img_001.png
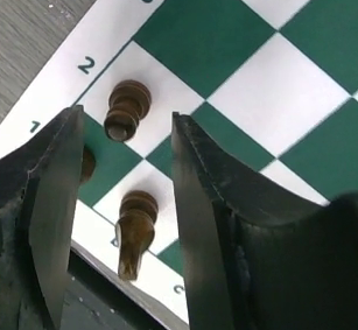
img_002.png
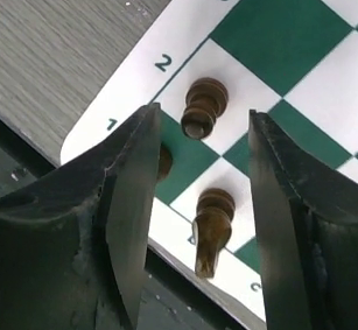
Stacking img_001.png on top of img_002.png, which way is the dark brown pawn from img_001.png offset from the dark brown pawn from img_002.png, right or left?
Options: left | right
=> left
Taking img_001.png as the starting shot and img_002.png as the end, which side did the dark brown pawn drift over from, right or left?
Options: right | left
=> left
